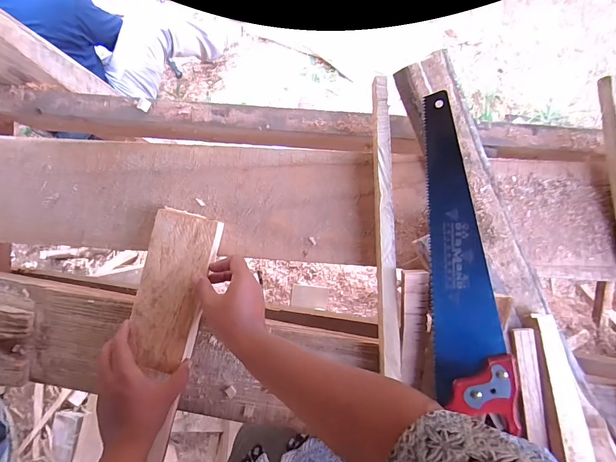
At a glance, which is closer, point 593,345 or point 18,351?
point 18,351

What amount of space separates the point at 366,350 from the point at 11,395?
1.417 metres

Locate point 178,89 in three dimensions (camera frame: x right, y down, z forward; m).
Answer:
(-0.670, -0.730, 1.750)

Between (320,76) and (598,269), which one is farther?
(320,76)

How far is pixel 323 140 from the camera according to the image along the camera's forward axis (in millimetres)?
554

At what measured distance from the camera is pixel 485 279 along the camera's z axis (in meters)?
0.437

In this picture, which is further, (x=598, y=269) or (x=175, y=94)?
(x=175, y=94)

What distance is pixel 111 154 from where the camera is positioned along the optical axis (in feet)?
1.736

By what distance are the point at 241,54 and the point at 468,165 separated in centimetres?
170.6

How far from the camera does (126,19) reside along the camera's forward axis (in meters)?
1.409

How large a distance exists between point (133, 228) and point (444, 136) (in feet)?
1.534

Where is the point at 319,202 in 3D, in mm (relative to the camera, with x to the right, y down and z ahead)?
(17, -43, 520)

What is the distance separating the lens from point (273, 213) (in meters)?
0.523

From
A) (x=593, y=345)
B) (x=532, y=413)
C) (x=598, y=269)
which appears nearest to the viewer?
(x=532, y=413)

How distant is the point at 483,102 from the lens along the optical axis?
1.871 m

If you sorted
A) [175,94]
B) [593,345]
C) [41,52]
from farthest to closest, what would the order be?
[175,94] → [593,345] → [41,52]

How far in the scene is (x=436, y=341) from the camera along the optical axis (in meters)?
0.457

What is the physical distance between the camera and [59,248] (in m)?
1.326

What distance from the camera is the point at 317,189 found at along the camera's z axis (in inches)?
20.45

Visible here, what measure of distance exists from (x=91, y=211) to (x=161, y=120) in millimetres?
183

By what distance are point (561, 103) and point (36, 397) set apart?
9.193 feet

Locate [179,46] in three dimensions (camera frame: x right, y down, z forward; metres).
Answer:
(-0.584, -0.837, 1.546)

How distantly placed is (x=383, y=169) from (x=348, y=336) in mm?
256
